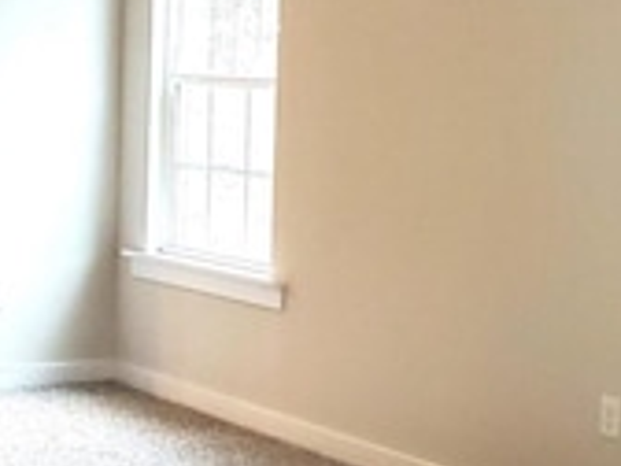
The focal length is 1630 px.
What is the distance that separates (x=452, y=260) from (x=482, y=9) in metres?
0.78

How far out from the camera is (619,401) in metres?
4.77

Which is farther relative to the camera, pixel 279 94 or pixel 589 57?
pixel 279 94

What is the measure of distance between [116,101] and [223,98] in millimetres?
602

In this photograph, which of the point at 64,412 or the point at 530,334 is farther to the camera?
the point at 64,412

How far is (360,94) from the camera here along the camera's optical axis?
5.53 metres

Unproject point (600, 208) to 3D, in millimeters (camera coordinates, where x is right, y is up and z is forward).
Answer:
(794, 73, 4791)

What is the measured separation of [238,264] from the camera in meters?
6.18

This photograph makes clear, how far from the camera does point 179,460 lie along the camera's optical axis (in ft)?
17.9

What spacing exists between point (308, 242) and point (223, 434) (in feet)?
2.47

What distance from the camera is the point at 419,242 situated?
5.36 metres

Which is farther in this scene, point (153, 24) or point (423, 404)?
point (153, 24)

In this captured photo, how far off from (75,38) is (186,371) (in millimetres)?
1407

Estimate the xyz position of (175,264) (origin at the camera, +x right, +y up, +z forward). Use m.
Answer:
(-0.53, -0.12, 6.41)

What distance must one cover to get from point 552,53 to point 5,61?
2.41 metres

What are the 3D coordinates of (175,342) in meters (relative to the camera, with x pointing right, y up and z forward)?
(-0.53, -0.43, 6.45)

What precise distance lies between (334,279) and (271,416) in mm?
611

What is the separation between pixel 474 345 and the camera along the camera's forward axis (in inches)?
204

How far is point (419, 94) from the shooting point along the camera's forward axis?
5.32 m

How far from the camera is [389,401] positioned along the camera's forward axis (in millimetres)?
5481

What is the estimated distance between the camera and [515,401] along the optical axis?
508cm
